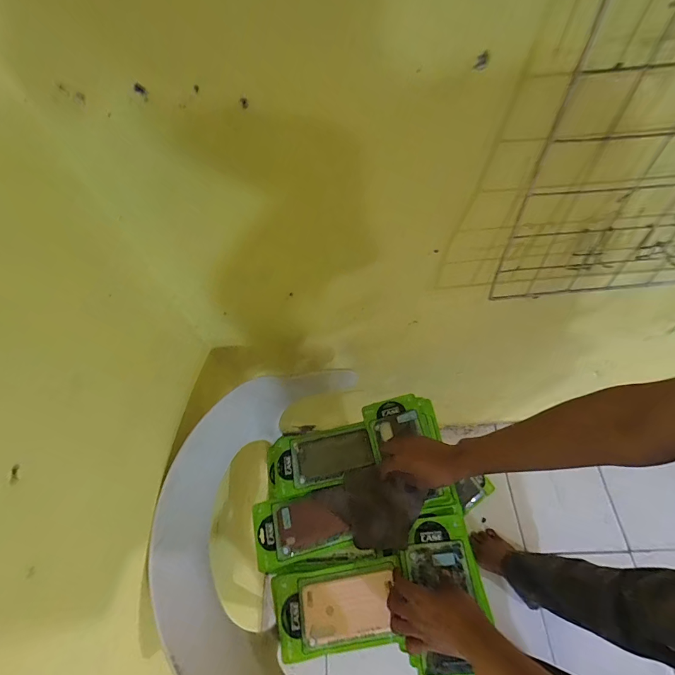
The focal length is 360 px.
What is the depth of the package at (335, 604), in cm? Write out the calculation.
Edges: (274, 612), (389, 613)
True size ≈ 18.8 cm
Size in the image = sqrt((389 - 274)^2 + (613 - 612)^2) = 115 px
Depth = focal length * true size / size in the image = 360 * 18.8 / 115 = 58.9 cm
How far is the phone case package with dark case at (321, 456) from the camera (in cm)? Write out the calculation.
Edges: (267, 471), (372, 443)
True size ≈ 21.8 cm
Size in the image = sqrt((372 - 267)^2 + (471 - 443)^2) = 109 px
Depth = focal length * true size / size in the image = 360 * 21.8 / 109 = 72.0 cm
